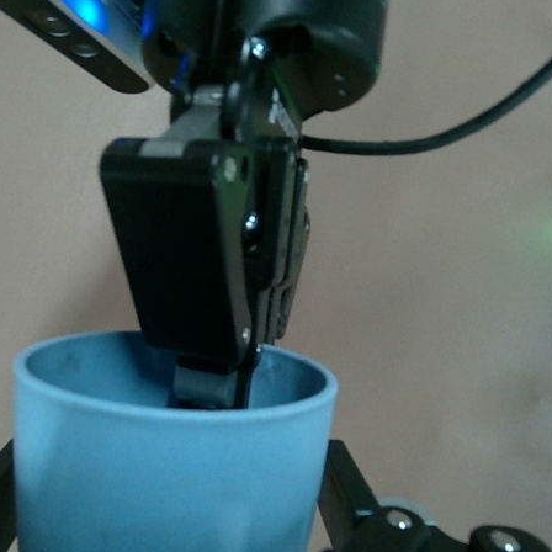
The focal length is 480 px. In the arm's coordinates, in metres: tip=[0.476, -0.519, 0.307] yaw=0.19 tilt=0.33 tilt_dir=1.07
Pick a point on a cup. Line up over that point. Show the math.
Cup: at (136, 486)
Spot straight below the gripper: (177, 468)
Gap right in the image ~ -0.018 m
Gap up in the image ~ 0.009 m (measured in the arm's xy plane; from this camera angle, the point appears below the landing spot)
Image right, in the arm's axes = (cos(yaw), sin(yaw)) = (cos(0.19), sin(0.19)) = (0.982, 0.189)
Image up, in the arm's axes = (-sin(yaw), cos(yaw)) = (-0.189, 0.982)
Move = gap right * image right + gap up * image up = -0.018 * (0.982, 0.189) + 0.009 * (-0.189, 0.982) = (-0.019, 0.005) m
Target = tip + move = (0.476, -0.519) + (-0.019, 0.005) = (0.457, -0.514) m
Length of the move = sqrt((-0.019)**2 + 0.005**2) = 0.01965 m
Lined up to begin with (within 0.02 m)? 0.01965 < 0.02, so yes
